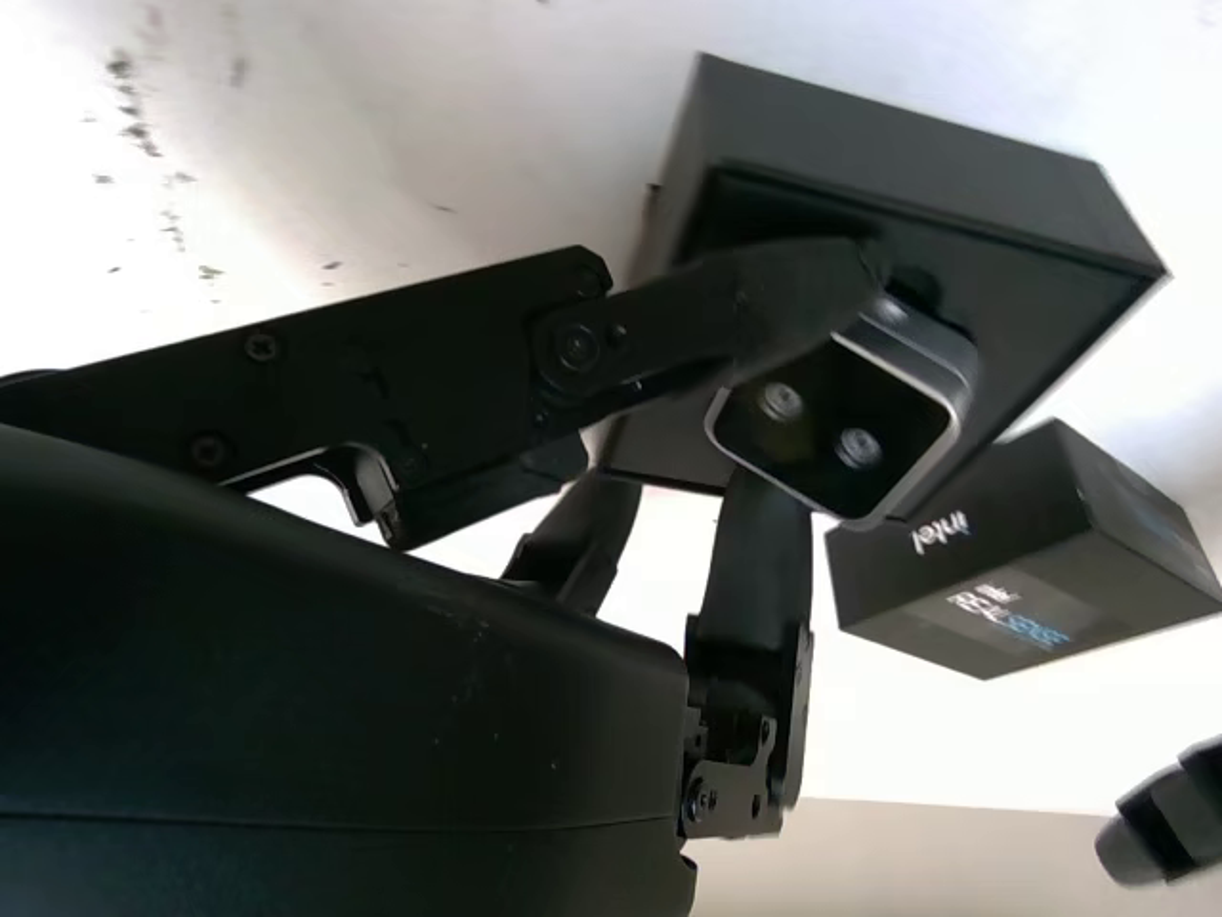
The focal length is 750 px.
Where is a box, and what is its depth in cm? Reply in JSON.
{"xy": [1045, 554], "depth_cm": 20.8}
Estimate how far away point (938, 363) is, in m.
0.122
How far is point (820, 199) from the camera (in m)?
0.112
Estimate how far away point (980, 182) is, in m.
0.130
